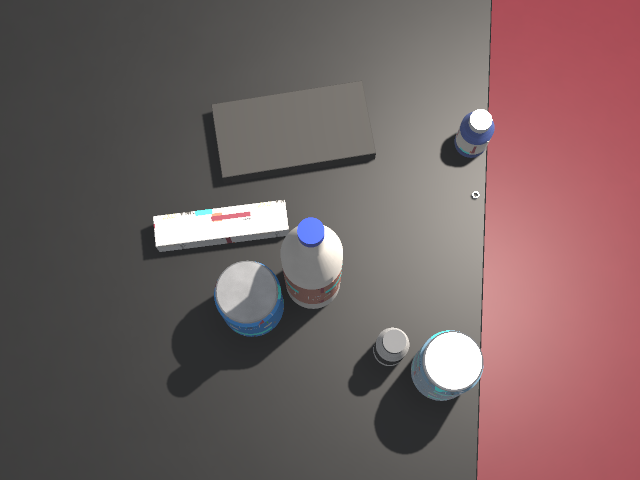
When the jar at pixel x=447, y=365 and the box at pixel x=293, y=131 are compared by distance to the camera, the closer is the jar.
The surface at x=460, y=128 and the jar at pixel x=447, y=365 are 0.3 m apart.
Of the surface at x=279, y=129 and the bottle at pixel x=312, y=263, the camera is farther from the surface at x=279, y=129.
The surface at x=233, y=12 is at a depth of 1.4 m.
